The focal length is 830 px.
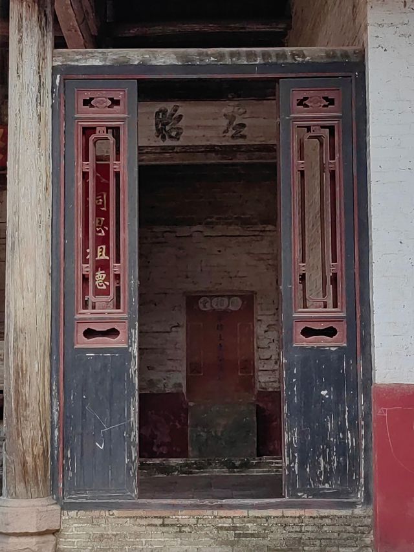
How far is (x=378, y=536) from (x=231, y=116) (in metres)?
4.25

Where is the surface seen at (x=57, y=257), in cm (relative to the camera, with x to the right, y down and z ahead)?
(-89, -11, 493)

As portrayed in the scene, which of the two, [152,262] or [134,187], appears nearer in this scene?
[134,187]

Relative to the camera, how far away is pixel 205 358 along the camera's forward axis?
9.27 metres

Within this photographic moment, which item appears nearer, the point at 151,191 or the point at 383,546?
the point at 383,546

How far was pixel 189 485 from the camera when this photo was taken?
6.66 metres

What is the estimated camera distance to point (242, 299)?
936 cm

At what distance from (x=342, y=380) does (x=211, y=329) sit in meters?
4.49

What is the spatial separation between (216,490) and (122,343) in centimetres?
193

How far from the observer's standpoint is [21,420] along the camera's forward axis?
4742 mm

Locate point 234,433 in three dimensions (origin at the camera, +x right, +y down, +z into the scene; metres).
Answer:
(0.30, 1.70, 8.95)

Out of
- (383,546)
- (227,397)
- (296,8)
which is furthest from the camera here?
(227,397)

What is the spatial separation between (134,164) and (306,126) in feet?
3.50

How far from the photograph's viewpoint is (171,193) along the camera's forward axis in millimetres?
9453

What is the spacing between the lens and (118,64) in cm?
502

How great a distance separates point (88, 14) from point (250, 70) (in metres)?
2.57

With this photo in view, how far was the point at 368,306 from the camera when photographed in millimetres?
4879

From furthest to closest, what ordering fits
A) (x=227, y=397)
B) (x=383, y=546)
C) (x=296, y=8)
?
1. (x=227, y=397)
2. (x=296, y=8)
3. (x=383, y=546)

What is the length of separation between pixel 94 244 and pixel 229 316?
4537mm

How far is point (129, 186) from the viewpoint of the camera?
16.3 feet

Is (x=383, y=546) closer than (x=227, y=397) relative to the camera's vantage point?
Yes

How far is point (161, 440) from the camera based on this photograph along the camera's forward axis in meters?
9.08

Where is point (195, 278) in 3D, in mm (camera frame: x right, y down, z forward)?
(-135, 29, 9352)
